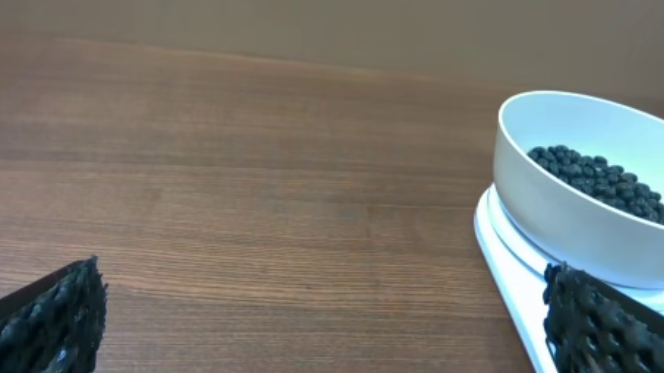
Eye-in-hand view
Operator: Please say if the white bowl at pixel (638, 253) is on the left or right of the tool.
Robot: Right
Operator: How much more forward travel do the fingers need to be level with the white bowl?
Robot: 12.9 cm
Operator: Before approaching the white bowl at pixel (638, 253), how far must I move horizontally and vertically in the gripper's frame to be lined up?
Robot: 16.6 cm right, 10.6 cm down
